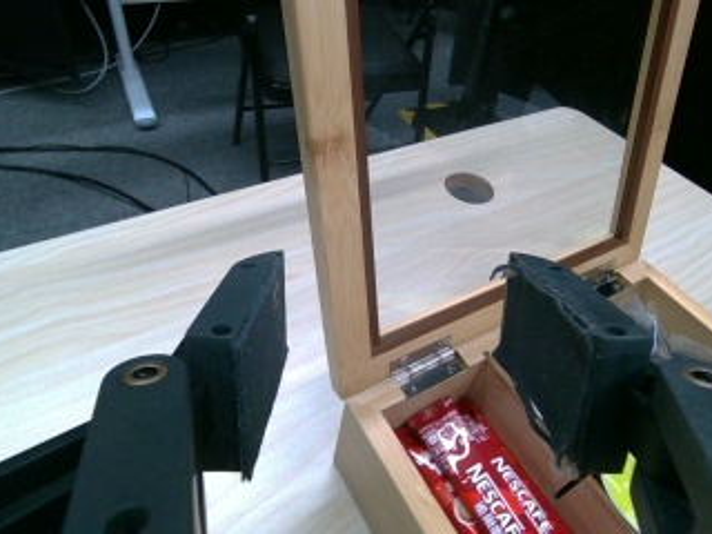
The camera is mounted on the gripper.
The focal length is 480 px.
From the look of it, pixel (x=305, y=216) is 16.7 inches from the camera.
Pixel (x=345, y=205) sits 7.4 inches from the camera.
Comparing pixel (x=626, y=165) with pixel (x=285, y=23), the object at greater depth is pixel (x=626, y=165).
From the viewpoint of this photo, pixel (x=203, y=112) is 65.8 inches away.
distance from pixel (x=203, y=112) to pixel (x=285, y=23) is roughly 65.2 inches
